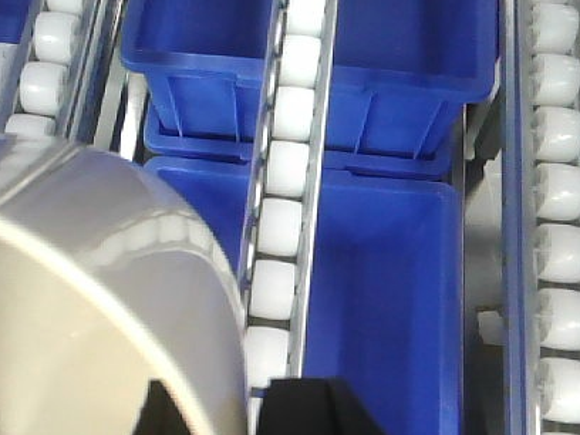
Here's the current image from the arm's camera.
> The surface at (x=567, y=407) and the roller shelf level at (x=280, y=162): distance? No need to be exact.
19 cm.
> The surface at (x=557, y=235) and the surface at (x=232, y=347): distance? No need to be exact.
31 cm.
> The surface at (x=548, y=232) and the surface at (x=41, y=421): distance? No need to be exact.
30 cm.
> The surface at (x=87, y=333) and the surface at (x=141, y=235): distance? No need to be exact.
7 cm.
